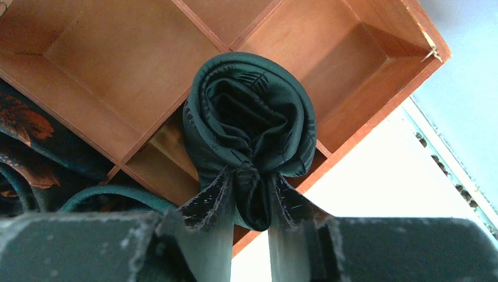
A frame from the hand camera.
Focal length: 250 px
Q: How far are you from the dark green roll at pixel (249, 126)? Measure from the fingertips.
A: 1.1 in
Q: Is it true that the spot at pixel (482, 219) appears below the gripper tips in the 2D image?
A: yes
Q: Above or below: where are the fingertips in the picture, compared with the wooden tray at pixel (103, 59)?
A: below
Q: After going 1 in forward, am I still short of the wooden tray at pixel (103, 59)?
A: yes
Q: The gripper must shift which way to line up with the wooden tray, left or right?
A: left
